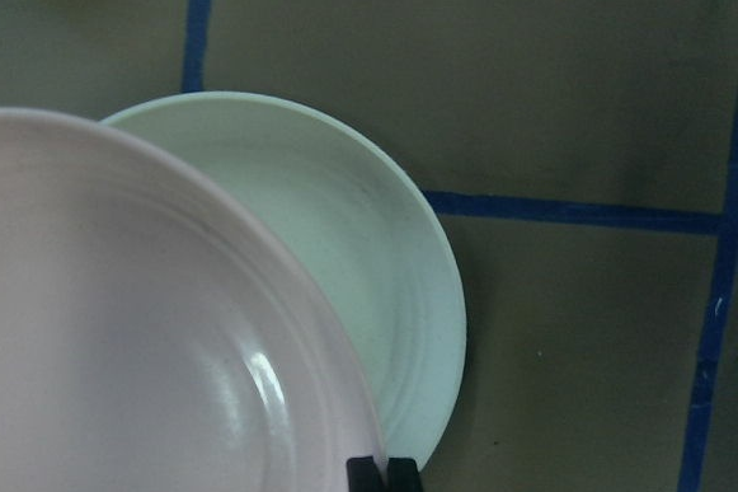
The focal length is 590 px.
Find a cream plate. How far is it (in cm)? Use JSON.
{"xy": [349, 212], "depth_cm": 24.7}
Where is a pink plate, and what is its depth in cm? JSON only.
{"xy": [149, 403], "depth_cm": 19.4}
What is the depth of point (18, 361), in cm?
19.2
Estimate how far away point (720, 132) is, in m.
0.258
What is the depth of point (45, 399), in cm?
19.4
